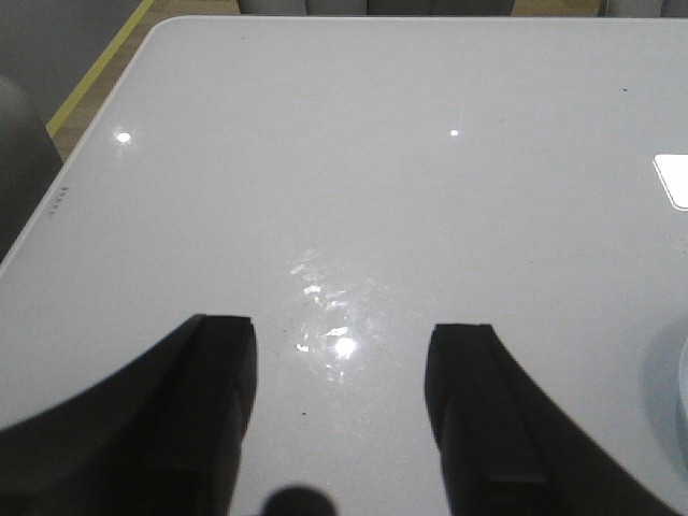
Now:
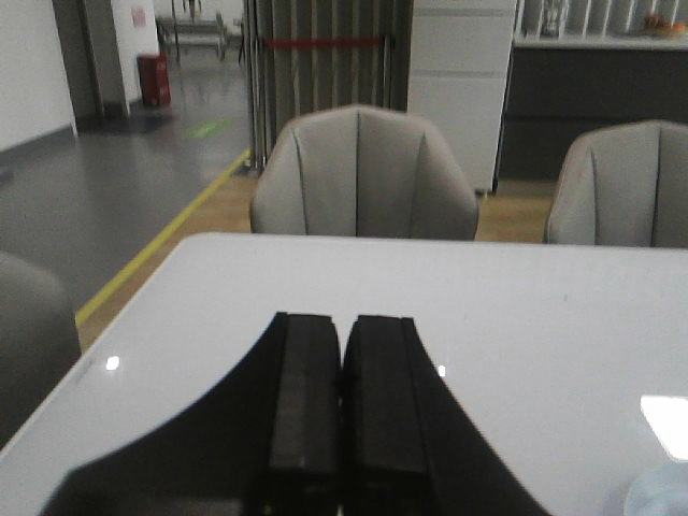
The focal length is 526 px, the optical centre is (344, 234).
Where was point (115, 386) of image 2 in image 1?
[93, 220]
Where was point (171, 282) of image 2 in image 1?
[145, 83]
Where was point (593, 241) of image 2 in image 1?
[660, 11]
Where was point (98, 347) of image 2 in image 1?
[68, 171]
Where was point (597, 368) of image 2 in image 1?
[655, 186]
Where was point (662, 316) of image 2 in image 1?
out of view
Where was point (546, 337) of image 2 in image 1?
[597, 147]
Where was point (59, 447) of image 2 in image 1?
[39, 295]
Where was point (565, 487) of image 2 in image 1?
[607, 335]
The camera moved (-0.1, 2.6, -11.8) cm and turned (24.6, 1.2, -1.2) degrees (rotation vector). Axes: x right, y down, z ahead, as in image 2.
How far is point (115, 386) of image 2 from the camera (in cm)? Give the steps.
Same point in image 1: (93, 220)
Lens distortion: small
With the camera's turn undone = (93, 220) rotated by (-24.6, -1.2, 1.2) degrees = (55, 453)
Shift in y = 453 - 386 = 67 px
Pixels from centre = 453 - 234 = 219 px
Depth = (focal length × move down - pixels from centre × move ahead) / shift = (526 × 2.6 - 219 × (-11.8)) / 67 = (1367.6 - (-2584.2)) / 67 = 3951.8 / 67 = 59.0 cm
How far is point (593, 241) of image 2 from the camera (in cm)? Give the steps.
Same point in image 1: (660, 11)
Lens distortion: small
With the camera's turn undone = (660, 11) rotated by (-24.6, -1.2, 1.2) degrees = (624, 256)
Shift in x = 624 - 593 = 31 px
Pixels from centre = 624 - 344 = 280 px
Depth = (focal length × move right - pixels from centre × move ahead) / shift = (526 × (-0.1) - 280 × (-11.8)) / 31 = (-52.6 - (-3304)) / 31 = 3251.4 / 31 = 104.9 cm
